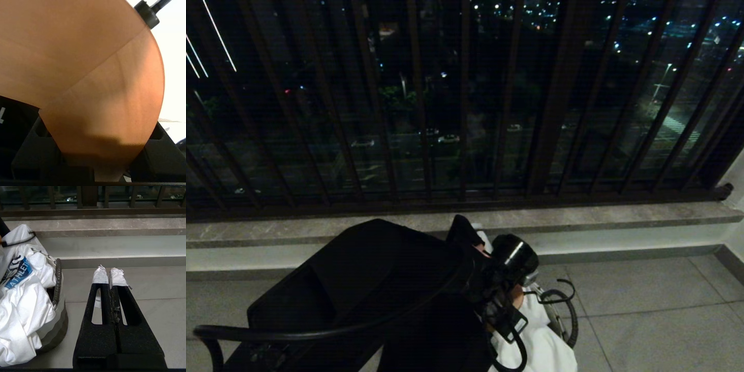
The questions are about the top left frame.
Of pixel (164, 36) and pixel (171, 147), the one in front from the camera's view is pixel (171, 147).
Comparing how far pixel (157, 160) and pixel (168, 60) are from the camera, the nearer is pixel (157, 160).
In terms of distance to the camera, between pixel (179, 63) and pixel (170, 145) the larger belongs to pixel (179, 63).
